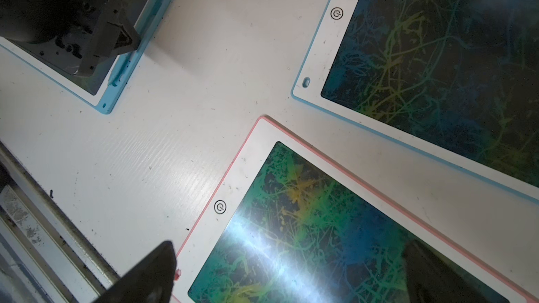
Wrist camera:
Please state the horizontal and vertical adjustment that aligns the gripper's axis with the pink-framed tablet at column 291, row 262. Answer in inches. You'd move 0.3 inches to the right and 4.5 inches down.
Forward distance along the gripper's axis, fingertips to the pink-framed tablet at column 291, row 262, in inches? Close to 3.0 inches.
